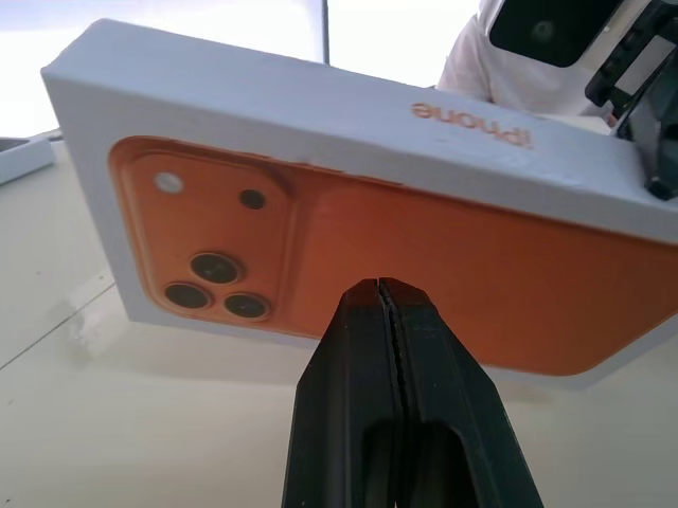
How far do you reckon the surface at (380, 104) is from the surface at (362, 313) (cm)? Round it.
5

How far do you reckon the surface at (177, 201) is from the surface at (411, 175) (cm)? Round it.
6

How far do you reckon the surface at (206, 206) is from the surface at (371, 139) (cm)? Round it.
5

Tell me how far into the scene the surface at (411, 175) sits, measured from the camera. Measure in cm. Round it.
10

